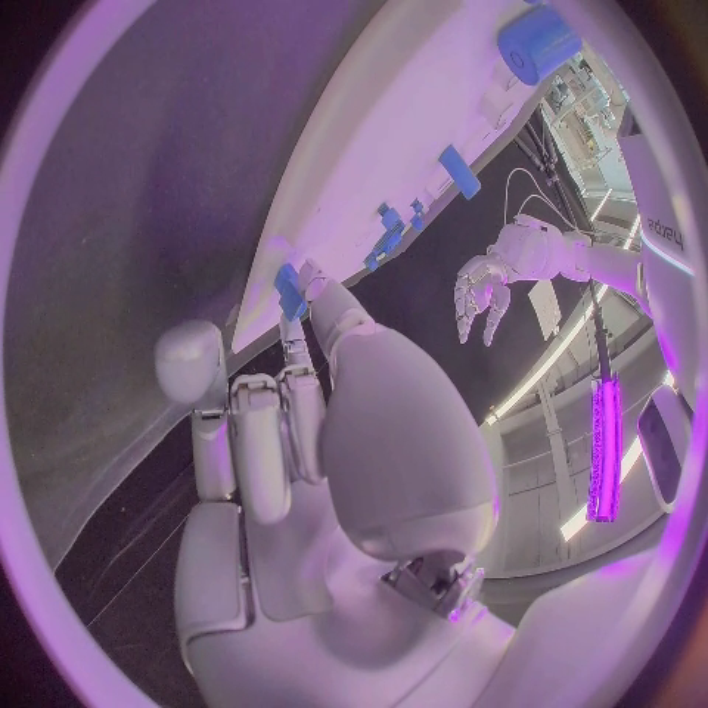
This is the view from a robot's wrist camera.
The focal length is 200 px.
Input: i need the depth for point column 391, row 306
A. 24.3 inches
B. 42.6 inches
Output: B. 42.6 inches
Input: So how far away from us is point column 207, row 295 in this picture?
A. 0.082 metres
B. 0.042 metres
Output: A. 0.082 metres
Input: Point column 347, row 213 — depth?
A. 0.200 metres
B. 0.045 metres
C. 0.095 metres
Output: C. 0.095 metres
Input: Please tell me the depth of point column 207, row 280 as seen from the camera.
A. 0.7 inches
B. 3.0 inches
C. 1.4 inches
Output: B. 3.0 inches
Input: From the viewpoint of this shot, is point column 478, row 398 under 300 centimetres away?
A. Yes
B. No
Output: A. Yes
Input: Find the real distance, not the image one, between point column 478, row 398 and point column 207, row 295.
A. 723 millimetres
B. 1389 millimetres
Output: B. 1389 millimetres
